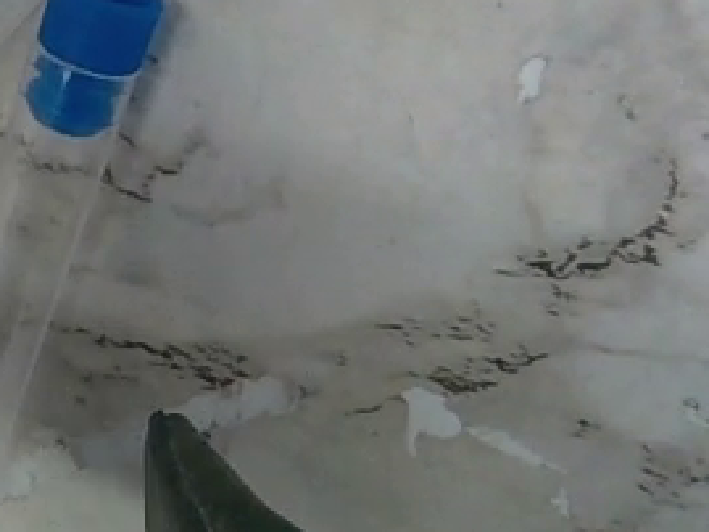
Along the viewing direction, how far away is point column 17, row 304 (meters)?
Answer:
0.150 m
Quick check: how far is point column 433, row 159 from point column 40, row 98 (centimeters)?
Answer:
4.5 cm
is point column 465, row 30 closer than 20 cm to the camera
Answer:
yes
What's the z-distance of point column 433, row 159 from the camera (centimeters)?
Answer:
13.5 cm
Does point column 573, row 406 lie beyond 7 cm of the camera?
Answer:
yes
